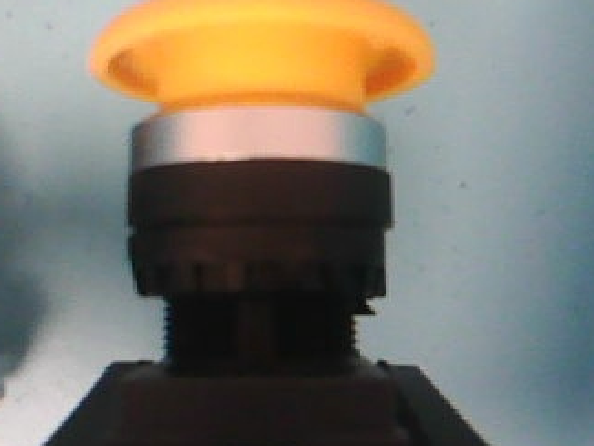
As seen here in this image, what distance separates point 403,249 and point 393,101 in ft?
0.089

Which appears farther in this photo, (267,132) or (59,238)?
(59,238)

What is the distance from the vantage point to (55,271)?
16.0 centimetres

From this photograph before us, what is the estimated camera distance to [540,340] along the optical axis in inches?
6.61

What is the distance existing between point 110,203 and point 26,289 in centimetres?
2.1

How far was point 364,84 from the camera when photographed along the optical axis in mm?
120

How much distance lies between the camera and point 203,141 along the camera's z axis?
0.323ft

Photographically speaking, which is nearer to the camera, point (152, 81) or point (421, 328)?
point (152, 81)

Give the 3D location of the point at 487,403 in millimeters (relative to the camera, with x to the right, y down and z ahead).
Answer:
(35, 33, 168)

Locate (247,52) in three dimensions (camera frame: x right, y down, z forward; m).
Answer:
(-0.006, -0.019, 0.100)

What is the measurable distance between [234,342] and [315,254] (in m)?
0.013

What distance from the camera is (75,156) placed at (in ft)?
0.523

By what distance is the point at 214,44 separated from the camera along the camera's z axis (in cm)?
10.1

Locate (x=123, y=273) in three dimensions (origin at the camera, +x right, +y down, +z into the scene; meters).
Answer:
(-0.031, 0.009, 0.161)

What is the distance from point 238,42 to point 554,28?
8.4 centimetres

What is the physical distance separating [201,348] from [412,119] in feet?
0.259

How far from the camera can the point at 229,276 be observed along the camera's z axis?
9.5 cm

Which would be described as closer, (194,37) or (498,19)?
(194,37)

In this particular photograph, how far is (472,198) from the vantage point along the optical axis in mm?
166

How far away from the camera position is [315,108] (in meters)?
0.100

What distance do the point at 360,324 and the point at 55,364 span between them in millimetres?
56
